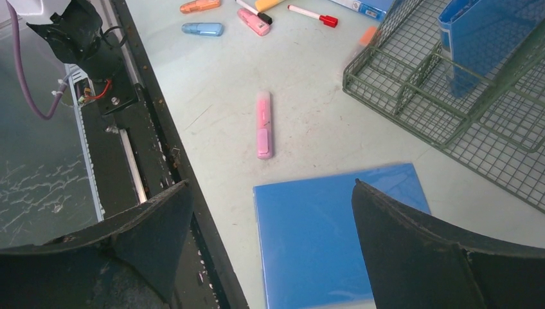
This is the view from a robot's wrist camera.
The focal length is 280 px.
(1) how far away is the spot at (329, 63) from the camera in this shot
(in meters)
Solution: 0.479 meters
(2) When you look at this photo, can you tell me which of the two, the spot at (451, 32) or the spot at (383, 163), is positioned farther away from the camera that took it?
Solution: the spot at (383, 163)
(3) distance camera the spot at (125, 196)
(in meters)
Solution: 0.430 meters
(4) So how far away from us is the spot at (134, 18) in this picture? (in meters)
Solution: 0.600 meters
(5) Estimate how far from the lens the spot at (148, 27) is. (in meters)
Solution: 0.583 meters
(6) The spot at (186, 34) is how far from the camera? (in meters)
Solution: 0.555 meters
